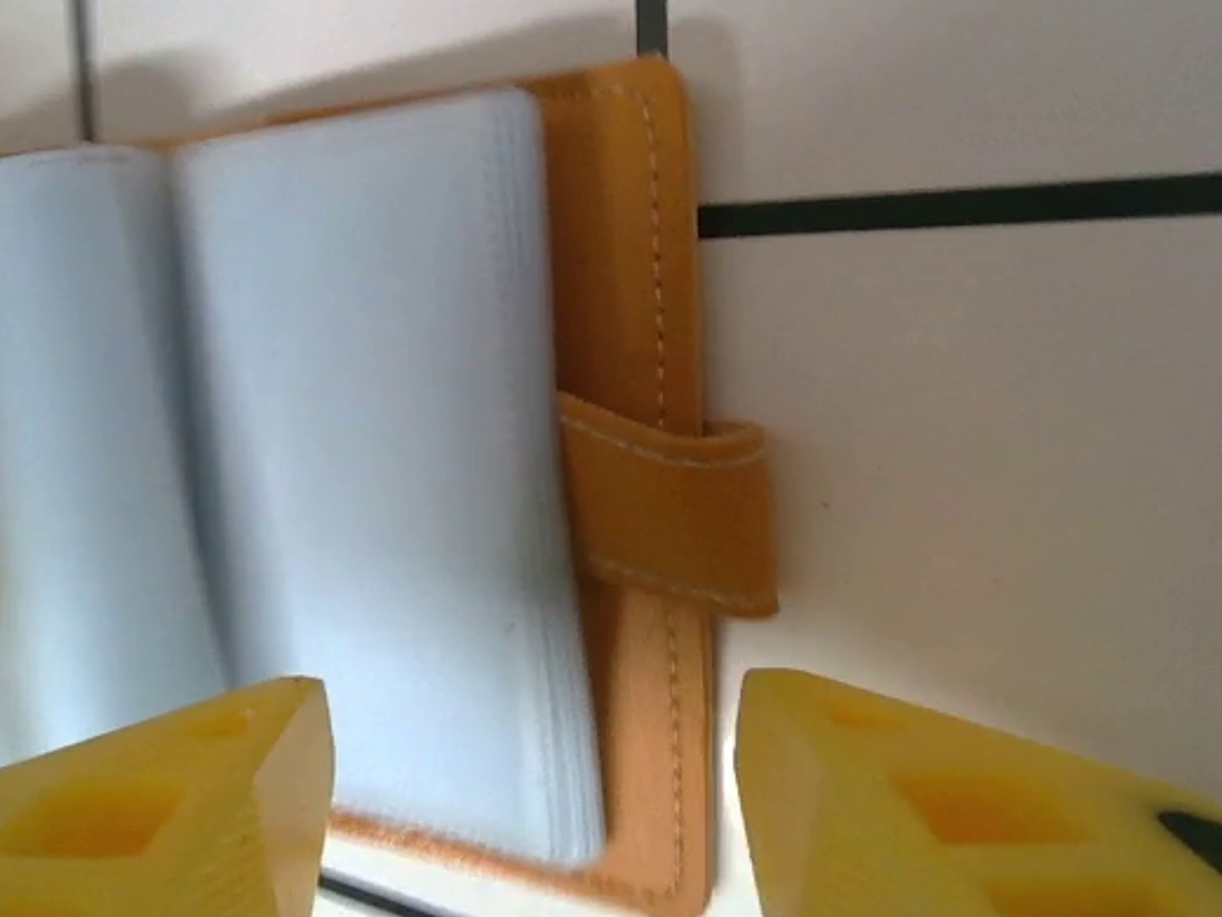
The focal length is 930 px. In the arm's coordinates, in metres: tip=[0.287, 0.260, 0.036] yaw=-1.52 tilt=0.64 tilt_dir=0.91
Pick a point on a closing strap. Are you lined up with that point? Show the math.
Closing strap: pixel (668, 499)
Spot straight below the gripper: (616, 656)
Error right in the image: about 0.008 m
Error up in the image: about 0.020 m
Image right, in the arm's axes = (cos(yaw), sin(yaw)) = (cos(-1.52), sin(-1.52)) = (0.051, -0.999)
Image up, in the arm's axes = (-sin(yaw), cos(yaw)) = (0.999, 0.051)
Move = error right * image right + error up * image up = 0.008 * (0.051, -0.999) + 0.020 * (0.999, 0.051) = (0.020, -0.007) m
Goal = tip + move = (0.287, 0.260) + (0.020, -0.007) = (0.307, 0.253) m
Distance to move = sqrt(0.020^2 + (-0.007)^2) = 0.021 m
Lined up (within 0.02 m)? 0.021 >= 0.02, so no
